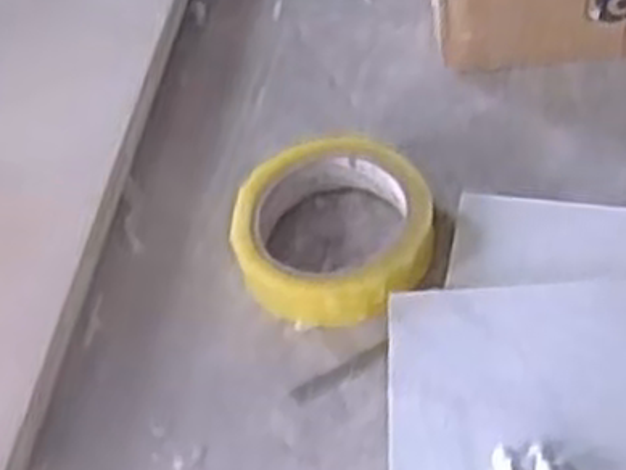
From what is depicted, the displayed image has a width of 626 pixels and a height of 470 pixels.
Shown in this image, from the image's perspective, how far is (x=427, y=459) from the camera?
559 mm

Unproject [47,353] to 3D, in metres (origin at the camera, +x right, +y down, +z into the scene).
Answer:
(-0.124, 0.055, 0.606)

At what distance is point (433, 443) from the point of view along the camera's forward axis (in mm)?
562

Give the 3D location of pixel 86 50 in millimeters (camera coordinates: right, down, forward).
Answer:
(-126, -105, 696)

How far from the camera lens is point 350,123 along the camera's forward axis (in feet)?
2.302

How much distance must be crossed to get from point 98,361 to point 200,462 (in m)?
0.080

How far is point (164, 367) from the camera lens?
0.629m

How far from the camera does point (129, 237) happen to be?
0.674 meters

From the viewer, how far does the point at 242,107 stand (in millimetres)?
717

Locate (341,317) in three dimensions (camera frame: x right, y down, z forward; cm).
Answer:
(1.6, 4.1, 61.4)

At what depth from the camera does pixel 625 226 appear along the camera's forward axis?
2.029 ft

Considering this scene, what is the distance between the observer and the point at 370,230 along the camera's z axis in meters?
0.657

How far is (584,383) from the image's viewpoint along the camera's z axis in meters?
0.565
